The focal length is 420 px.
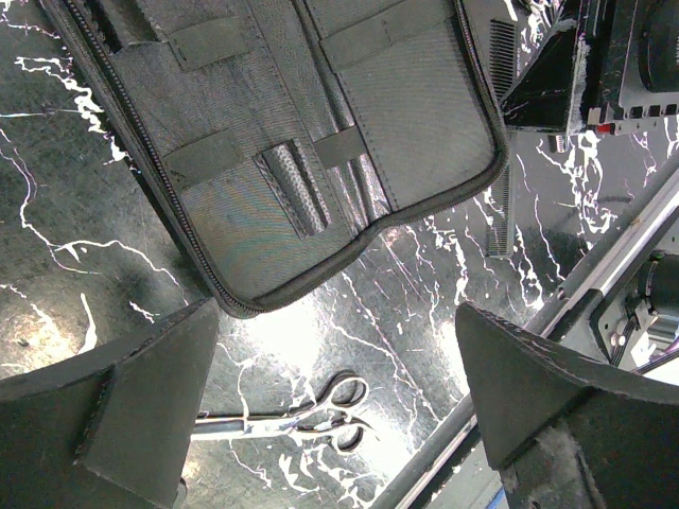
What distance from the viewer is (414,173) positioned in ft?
0.868

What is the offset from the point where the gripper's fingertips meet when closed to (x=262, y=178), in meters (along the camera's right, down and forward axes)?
(-0.041, -0.063, 0.076)

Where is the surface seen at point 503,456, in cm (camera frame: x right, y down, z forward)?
(4.2, 5.2, 10.7)

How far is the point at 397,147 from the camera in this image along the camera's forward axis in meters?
0.259

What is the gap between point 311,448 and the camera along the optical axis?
0.268 metres

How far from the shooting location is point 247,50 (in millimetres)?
218

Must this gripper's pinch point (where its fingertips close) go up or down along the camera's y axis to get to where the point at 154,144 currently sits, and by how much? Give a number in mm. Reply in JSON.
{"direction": "up", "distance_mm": 71}

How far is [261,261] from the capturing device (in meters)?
0.226

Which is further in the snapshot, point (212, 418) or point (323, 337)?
point (323, 337)

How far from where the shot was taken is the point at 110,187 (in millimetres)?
203

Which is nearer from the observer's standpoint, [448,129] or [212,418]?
[212,418]

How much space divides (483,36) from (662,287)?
0.302 meters

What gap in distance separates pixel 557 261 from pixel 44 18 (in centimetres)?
39.3

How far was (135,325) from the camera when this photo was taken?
213 millimetres

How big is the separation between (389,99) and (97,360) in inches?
8.57

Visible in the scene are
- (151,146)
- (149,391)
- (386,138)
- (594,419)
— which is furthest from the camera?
(386,138)

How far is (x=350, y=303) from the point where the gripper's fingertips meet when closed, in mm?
124

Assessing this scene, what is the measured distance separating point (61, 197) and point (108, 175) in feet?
0.077

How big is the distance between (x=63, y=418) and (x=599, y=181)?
0.446 meters

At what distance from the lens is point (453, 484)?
332mm

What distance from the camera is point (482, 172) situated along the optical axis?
0.269 m

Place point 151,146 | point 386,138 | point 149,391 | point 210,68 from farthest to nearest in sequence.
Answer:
1. point 386,138
2. point 210,68
3. point 151,146
4. point 149,391

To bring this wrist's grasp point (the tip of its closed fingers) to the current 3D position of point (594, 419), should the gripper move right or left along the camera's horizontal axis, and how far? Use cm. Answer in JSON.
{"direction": "right", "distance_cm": 4.5}

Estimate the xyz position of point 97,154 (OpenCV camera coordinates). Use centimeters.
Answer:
(-11.8, -5.1, 19.9)

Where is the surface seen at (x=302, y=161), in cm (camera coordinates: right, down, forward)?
(-2.2, -5.5, 23.7)

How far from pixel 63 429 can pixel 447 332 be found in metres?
0.280

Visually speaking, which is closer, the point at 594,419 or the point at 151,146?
the point at 594,419
